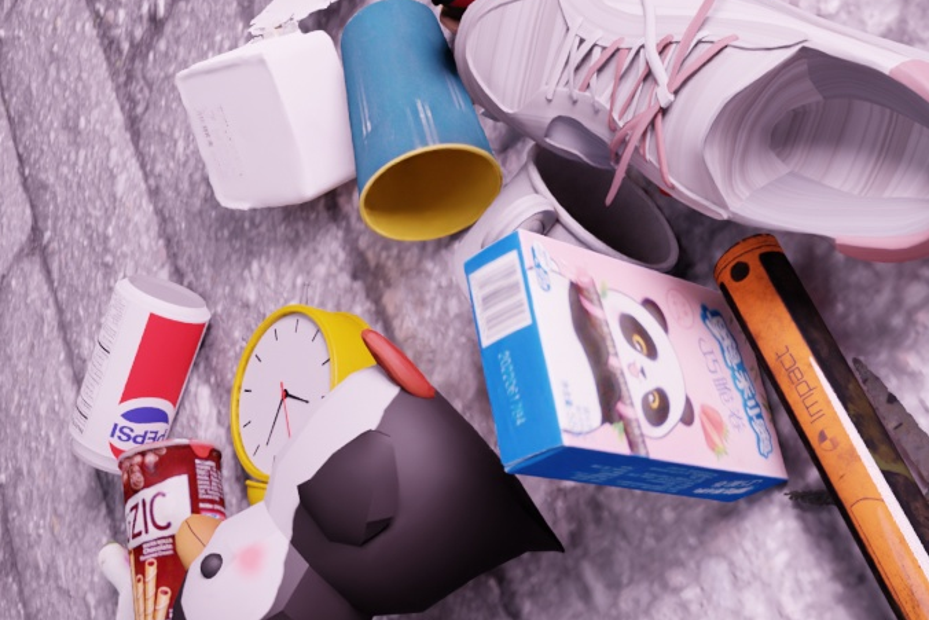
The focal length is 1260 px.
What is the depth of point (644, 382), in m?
0.490
